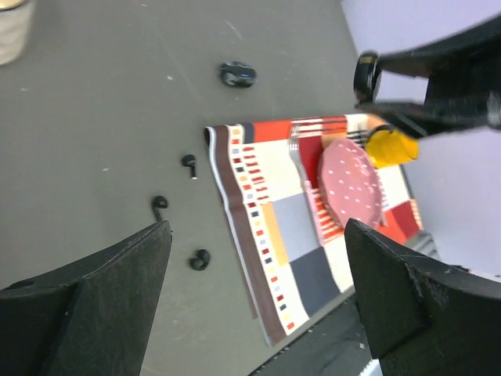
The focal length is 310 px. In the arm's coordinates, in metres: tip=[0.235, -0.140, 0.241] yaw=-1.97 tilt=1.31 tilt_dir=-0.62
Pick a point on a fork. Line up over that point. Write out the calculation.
Fork: at (294, 154)
Where the gripper would land: (121, 267)
Gap right in the image ≈ 0.260 m
Gap up in the image ≈ 0.210 m
Image right, in the arm's axes = (cos(yaw), sin(yaw)) = (cos(-1.97), sin(-1.97)) = (-0.389, -0.921)
Image up, in the arm's axes = (-sin(yaw), cos(yaw)) = (0.921, -0.389)
Move = gap right × image right + gap up × image up = 0.260 × (-0.389, -0.921) + 0.210 × (0.921, -0.389) = (0.092, -0.321) m
New position = tip + move = (0.235, -0.140) + (0.092, -0.321) = (0.327, -0.461) m
Length of the move = √(0.092² + (-0.321)²) = 0.334 m
Lined up before the move (within 0.02 m)? 0.334 ≥ 0.02, so no
